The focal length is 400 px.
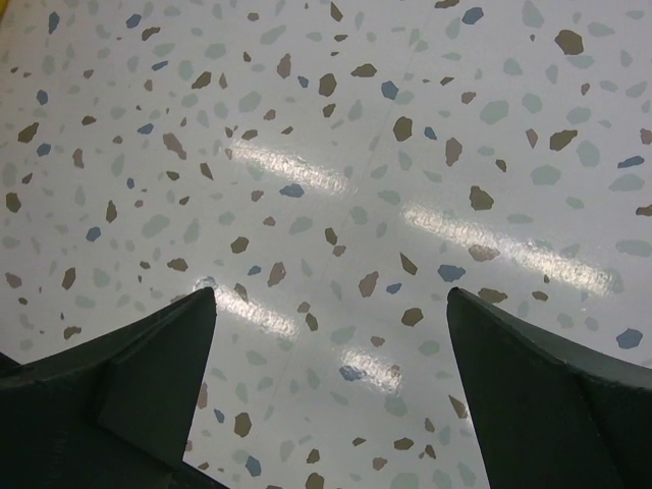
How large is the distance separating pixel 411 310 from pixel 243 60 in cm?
24.5

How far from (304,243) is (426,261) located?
0.093m

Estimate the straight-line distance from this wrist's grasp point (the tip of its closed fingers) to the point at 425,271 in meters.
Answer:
0.156

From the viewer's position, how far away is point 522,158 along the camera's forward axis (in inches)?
11.11

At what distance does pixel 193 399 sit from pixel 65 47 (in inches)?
15.85

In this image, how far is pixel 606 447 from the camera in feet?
0.208

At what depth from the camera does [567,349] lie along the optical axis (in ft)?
0.291

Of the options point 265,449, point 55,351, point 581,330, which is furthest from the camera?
point 55,351

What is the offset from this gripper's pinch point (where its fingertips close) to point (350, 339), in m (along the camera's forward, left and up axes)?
(0.149, -0.014, -0.048)

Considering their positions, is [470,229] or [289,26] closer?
[470,229]

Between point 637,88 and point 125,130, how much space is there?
15.75 inches

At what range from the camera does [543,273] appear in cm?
27.4

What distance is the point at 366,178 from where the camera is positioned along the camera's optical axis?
0.999ft

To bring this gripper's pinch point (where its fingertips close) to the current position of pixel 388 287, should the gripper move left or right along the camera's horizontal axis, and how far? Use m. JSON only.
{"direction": "right", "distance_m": 0.041}

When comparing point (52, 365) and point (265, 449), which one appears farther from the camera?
point (265, 449)

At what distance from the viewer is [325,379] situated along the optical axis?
300 millimetres

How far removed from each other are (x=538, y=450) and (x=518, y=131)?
0.253 metres

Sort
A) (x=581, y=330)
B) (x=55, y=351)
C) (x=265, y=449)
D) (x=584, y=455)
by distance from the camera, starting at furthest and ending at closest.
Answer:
(x=55, y=351)
(x=265, y=449)
(x=581, y=330)
(x=584, y=455)

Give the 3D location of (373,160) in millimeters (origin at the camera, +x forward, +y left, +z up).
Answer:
(304, -30, 68)

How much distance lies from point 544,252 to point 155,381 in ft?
0.854

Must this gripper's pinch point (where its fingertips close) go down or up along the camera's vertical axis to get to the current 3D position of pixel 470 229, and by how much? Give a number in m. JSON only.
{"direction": "up", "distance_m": 0.033}

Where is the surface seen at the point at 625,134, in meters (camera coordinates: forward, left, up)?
(0.269, -0.198, 0.079)

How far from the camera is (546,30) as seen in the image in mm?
285

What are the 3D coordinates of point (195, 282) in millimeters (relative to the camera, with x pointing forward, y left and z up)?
(328, 114, -26)

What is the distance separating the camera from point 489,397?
0.110m

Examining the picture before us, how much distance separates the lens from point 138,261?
0.340m

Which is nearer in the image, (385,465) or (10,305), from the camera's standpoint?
(385,465)
